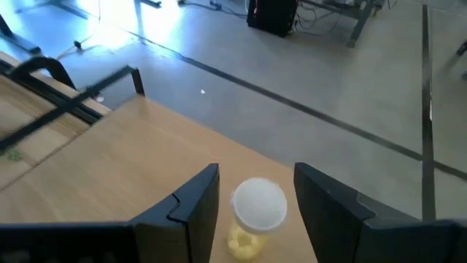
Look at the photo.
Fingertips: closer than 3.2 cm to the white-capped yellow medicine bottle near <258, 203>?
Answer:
yep
